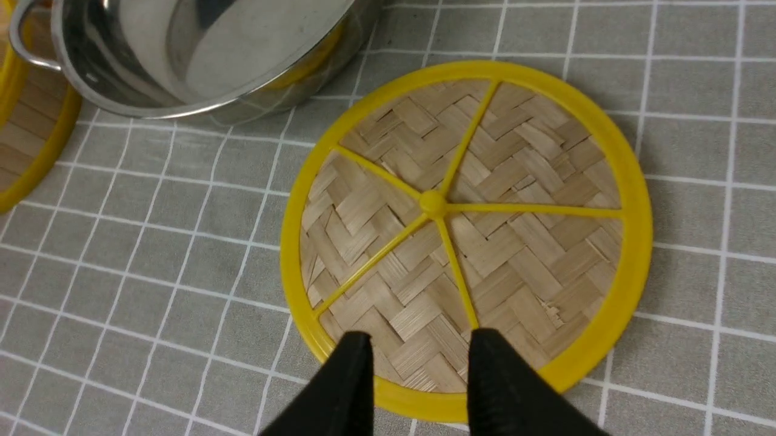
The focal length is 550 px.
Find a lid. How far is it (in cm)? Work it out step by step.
Pixel: (515, 254)
Endpoints: (285, 294), (646, 183)
Size in the image = √((646 − 285)² + (294 − 183)²) = 378 px
True size ≈ 22.3 cm
Depth = focal length × true size / size in the image = 550 × 22.3 / 378 = 32.4 cm
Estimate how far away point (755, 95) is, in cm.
30.7
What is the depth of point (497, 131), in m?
0.331
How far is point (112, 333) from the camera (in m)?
0.405
